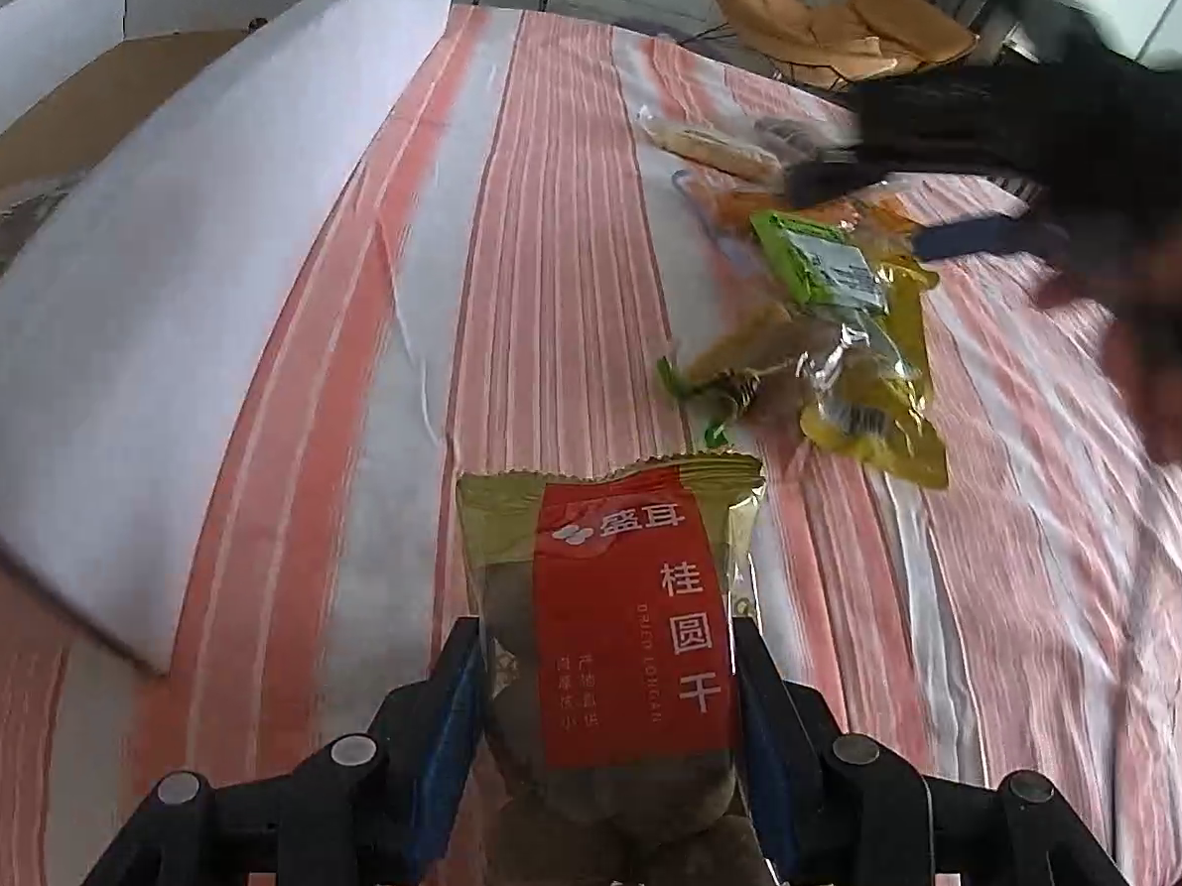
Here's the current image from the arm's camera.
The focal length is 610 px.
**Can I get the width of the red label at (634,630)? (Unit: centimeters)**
3.2 centimeters.

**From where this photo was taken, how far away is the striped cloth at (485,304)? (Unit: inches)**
8.6 inches.

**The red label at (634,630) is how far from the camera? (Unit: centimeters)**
9.8 centimeters.

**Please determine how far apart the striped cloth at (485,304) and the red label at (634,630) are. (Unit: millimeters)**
158 millimeters.

